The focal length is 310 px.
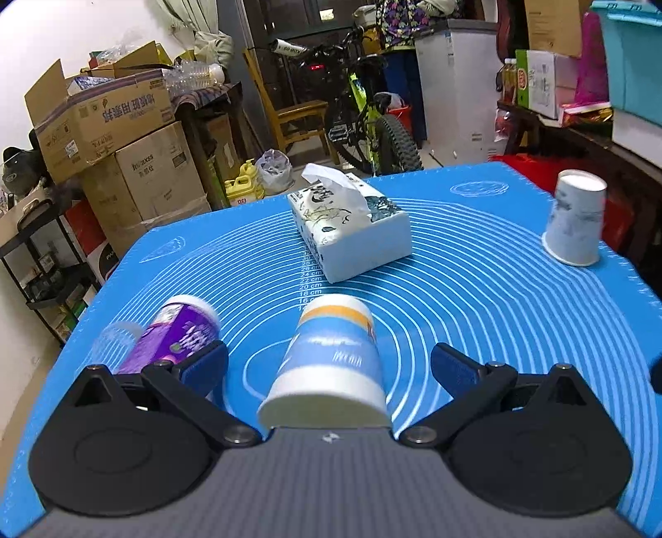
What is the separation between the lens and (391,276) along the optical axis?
281 mm

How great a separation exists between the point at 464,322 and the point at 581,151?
91.9 cm

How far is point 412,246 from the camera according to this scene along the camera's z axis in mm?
293

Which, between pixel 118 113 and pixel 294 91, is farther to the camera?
pixel 294 91

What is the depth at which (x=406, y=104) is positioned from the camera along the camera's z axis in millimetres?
1846

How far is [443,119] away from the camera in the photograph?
1.39m

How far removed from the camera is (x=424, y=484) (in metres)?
0.04

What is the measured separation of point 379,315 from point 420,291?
4.3 centimetres

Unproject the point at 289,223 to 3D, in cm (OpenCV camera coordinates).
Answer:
(-5.7, -6.4, 40.5)

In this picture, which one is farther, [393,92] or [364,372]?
[393,92]

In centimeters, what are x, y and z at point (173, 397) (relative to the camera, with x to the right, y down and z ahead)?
(-4.3, 3.5, 7.2)

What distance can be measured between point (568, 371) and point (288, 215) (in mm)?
394

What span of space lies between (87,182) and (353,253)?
998mm

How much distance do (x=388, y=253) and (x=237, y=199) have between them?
1286 millimetres

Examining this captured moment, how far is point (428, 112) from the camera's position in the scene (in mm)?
1597

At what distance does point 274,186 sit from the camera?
1661 millimetres

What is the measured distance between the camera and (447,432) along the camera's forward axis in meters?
0.06

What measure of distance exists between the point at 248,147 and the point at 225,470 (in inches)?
76.28

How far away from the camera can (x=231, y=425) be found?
6.3cm

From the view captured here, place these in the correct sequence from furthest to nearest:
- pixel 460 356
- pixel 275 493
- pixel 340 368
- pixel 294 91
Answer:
1. pixel 294 91
2. pixel 340 368
3. pixel 460 356
4. pixel 275 493

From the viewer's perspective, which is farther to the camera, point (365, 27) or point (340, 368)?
point (365, 27)

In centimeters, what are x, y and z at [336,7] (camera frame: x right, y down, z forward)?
(4.6, -249.9, 212.6)

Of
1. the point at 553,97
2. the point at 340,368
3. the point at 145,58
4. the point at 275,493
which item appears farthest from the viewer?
the point at 145,58
